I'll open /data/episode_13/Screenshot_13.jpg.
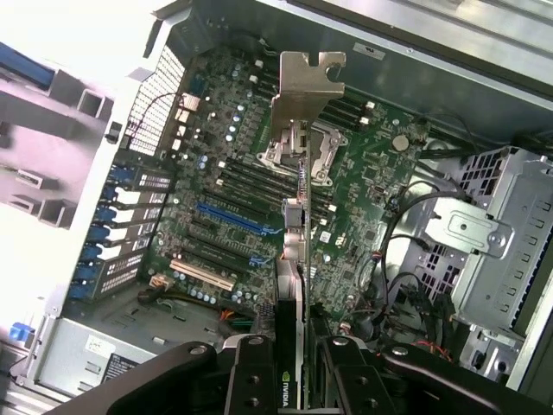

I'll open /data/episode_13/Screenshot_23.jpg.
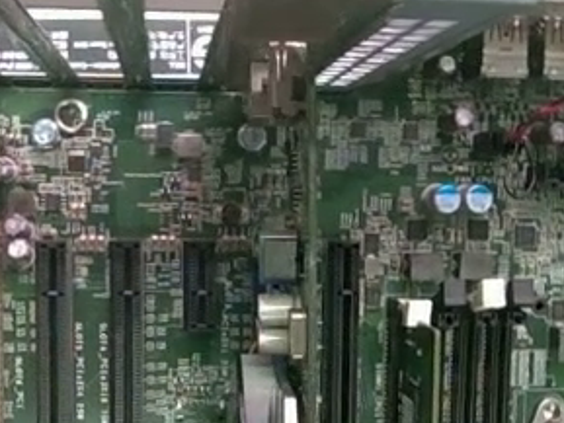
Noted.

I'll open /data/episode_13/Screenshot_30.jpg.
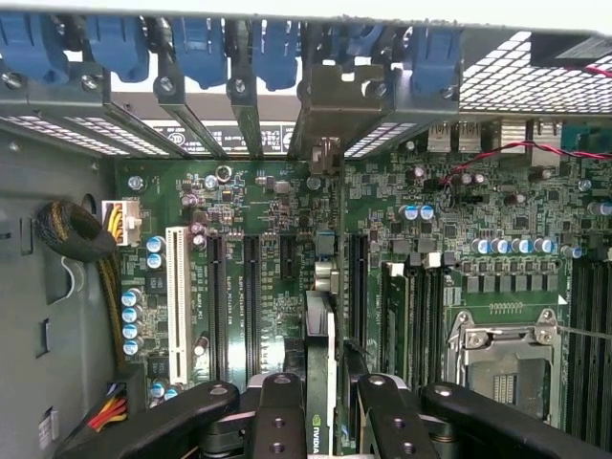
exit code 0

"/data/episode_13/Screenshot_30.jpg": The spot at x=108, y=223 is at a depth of 18.3 cm.
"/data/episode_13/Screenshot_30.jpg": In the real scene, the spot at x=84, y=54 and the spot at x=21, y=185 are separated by 7.0 cm, point to point.
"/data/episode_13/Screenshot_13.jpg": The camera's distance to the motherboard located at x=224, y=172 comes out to 43.6 cm.
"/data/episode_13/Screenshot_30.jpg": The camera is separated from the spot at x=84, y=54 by 10.1 cm.
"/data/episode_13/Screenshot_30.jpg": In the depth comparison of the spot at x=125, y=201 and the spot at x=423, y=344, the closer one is the spot at x=125, y=201.
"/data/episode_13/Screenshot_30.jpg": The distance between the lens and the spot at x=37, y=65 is 9.3 cm.
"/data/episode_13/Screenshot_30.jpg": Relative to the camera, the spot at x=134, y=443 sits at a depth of 7.5 cm.
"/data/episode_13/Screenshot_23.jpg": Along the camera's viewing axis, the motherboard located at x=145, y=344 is 22.0 cm out.
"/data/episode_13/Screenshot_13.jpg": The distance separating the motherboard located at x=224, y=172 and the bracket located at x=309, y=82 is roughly 32.4 cm.
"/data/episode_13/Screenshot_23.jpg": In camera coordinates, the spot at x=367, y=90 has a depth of 22.9 cm.
